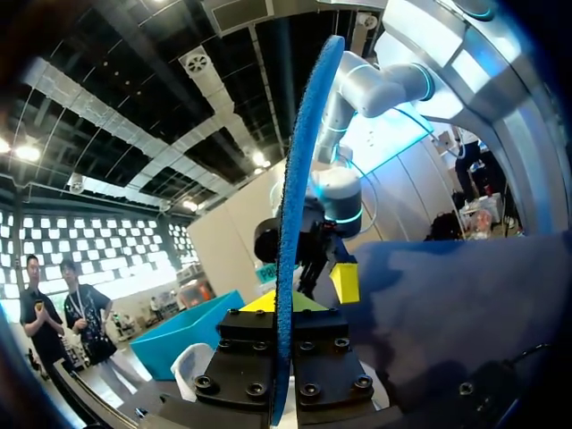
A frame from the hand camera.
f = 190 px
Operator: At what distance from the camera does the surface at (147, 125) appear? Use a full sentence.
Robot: Measured from the camera, the surface at (147, 125) is 12.6 feet away.
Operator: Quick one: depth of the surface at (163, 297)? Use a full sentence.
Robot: The surface at (163, 297) sits 19.5 feet from the camera.
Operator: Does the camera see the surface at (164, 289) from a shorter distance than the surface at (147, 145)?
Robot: nope
